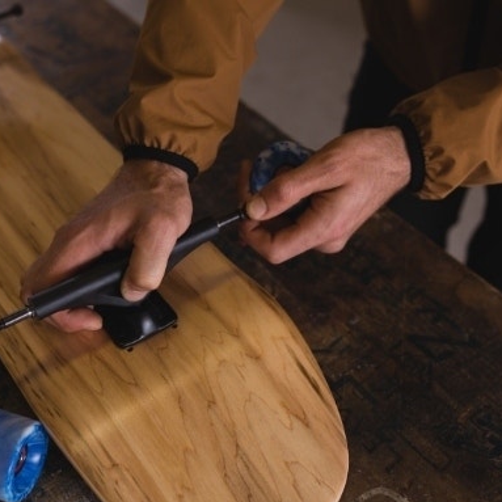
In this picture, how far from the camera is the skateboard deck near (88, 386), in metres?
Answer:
0.880
